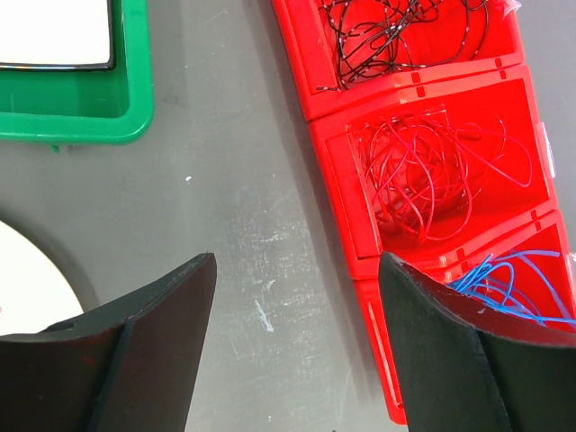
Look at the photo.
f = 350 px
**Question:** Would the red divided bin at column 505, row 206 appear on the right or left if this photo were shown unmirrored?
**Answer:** right

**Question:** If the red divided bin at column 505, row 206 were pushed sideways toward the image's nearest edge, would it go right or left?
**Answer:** right

